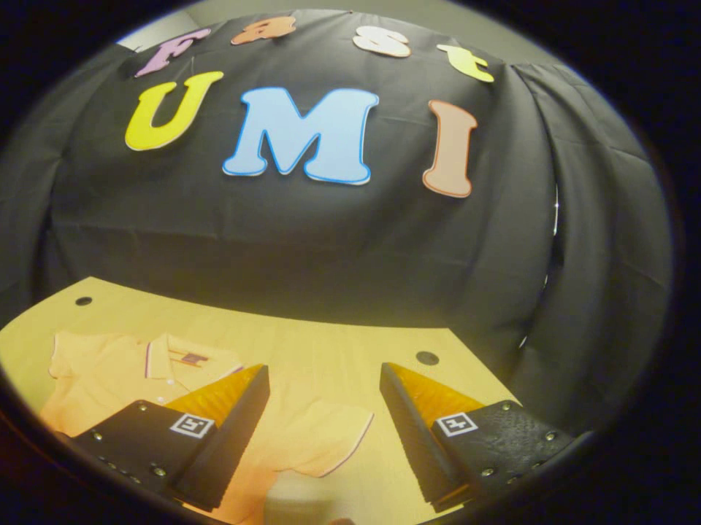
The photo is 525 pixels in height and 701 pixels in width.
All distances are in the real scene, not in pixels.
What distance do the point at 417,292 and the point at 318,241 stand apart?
0.952 feet

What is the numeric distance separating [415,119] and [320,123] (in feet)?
0.786

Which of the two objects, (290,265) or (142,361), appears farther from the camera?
(290,265)

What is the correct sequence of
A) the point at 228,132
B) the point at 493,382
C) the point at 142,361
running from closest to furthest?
the point at 142,361
the point at 493,382
the point at 228,132

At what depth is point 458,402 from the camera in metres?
0.085

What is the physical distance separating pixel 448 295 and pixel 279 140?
2.040 ft

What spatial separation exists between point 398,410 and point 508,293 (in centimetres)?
61.9

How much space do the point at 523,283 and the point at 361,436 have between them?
2.025 feet

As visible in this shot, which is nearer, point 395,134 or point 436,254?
point 395,134

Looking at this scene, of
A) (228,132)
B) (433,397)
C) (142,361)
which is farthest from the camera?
(228,132)

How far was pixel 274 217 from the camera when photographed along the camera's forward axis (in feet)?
1.620

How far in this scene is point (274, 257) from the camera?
51.4 centimetres

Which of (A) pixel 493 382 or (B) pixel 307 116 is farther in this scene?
(B) pixel 307 116

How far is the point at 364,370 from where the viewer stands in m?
0.380

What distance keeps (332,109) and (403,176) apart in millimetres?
256

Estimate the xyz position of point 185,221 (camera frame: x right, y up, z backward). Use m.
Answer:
(-0.400, 0.120, -0.455)

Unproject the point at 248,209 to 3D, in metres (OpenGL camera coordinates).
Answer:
(-0.228, 0.139, -0.480)

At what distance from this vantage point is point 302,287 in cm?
54.0

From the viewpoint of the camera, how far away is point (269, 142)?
450 millimetres

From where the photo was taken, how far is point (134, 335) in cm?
28.1

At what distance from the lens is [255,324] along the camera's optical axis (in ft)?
1.524

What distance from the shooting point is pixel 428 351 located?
1.523 feet

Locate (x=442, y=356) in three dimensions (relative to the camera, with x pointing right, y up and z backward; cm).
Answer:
(21.2, -23.2, -45.1)
